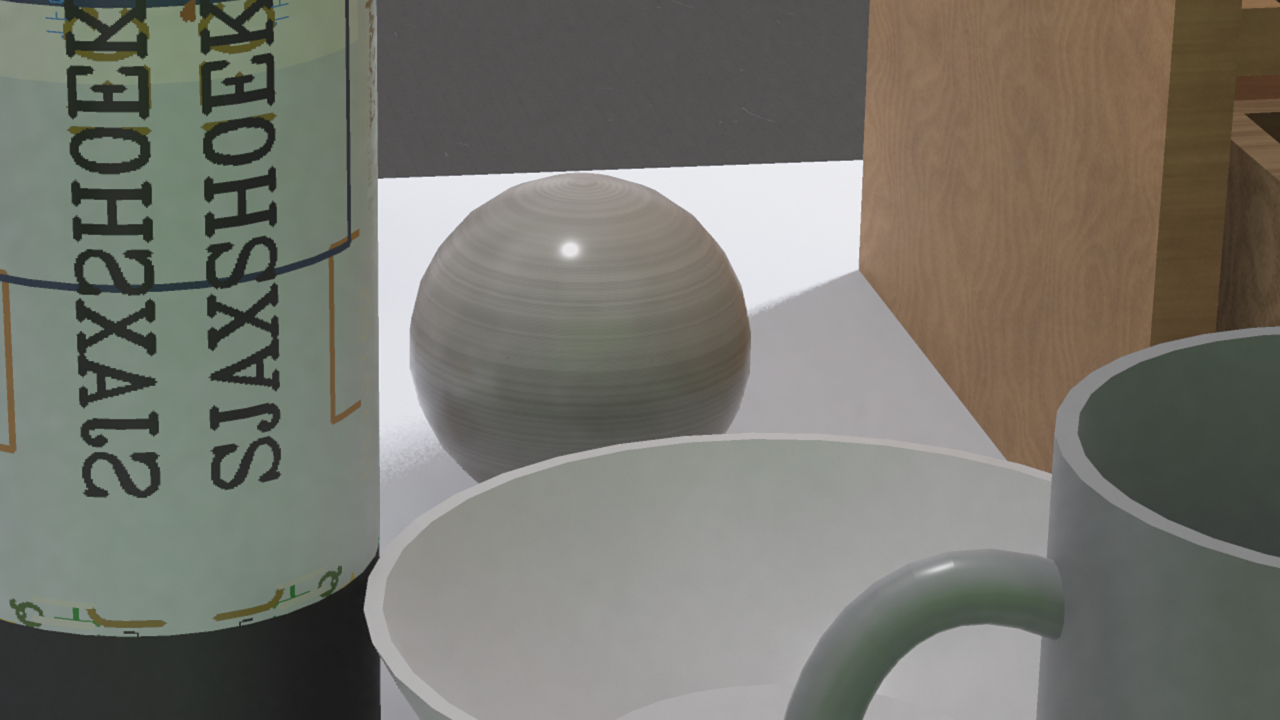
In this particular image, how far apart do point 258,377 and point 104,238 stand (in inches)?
1.33

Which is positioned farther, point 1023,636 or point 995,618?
point 1023,636

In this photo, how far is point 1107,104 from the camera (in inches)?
26.89

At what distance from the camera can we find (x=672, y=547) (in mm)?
658

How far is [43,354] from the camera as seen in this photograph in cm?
56.4

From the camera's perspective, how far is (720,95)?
3.366 metres

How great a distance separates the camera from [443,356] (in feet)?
2.296

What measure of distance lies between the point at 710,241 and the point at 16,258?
187 mm

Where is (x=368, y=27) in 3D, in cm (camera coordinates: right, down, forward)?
(-4.2, -5.2, 57.6)

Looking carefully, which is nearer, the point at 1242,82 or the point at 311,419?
the point at 311,419

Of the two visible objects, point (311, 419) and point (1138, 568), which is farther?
point (311, 419)

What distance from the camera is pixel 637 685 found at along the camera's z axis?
0.642 meters

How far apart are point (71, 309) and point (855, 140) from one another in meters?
2.709

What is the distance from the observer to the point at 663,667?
2.120ft

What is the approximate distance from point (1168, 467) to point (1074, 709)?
54mm

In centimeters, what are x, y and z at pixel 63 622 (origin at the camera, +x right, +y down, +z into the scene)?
(-9.0, 4.1, 58.0)

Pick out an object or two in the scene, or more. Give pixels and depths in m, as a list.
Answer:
- ball [576,325]: 0.688 m

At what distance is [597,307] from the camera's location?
68.8cm
